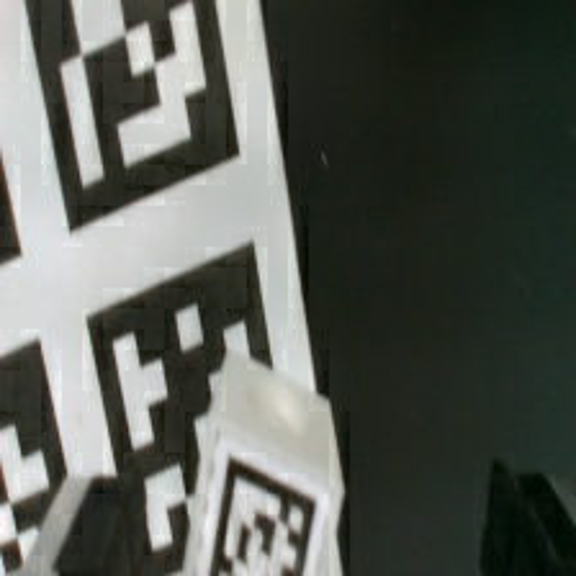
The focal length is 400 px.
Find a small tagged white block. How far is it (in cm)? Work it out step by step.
Location: (271, 487)
Edges: (202, 463), (341, 472)
Size in the image = √((341 - 202)² + (472 - 463)²) = 139 px
Real size ≈ 3.0 cm
Depth = focal length · real size / size in the image = 400 · 3.0 / 139 = 8.6 cm
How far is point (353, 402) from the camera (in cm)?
11.6
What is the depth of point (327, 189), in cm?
11.0
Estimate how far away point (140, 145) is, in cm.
10.9
